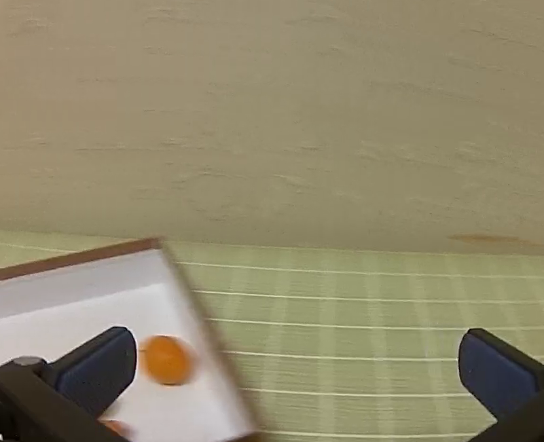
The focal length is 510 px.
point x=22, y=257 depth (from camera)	16.9 inches
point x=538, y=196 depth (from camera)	17.0 inches
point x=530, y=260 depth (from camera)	16.7 inches
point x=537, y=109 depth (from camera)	15.6 inches
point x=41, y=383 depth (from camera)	3.4 inches
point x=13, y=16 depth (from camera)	15.7 inches
